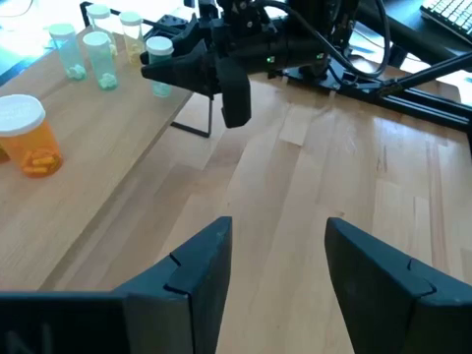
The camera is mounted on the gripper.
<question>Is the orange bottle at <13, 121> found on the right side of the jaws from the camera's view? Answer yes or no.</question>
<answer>no</answer>
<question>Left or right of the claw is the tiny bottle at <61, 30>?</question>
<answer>My answer: left.</answer>
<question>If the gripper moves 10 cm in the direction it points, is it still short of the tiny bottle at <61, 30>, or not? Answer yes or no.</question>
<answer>yes</answer>
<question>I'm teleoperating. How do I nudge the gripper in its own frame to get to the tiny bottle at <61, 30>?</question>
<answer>You'd move 21.2 cm left, 9.1 cm up and 27.2 cm forward.</answer>
